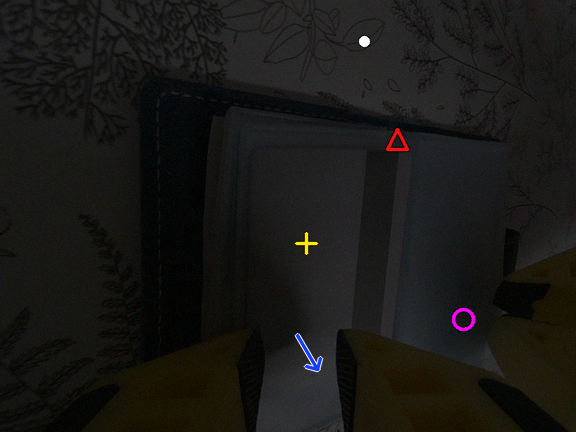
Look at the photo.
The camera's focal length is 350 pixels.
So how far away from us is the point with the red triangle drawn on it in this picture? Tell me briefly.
The point with the red triangle drawn on it sits about 4.2 inches away.

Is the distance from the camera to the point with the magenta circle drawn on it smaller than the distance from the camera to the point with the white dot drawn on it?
No

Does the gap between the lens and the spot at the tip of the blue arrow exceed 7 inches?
No

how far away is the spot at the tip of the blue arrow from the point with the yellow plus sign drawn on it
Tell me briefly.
1.6 inches or so.

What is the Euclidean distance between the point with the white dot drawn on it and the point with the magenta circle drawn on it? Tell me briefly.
My estimate is 4.8 inches.

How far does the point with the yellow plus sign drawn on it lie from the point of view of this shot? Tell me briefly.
Estimated at 3.8 inches.

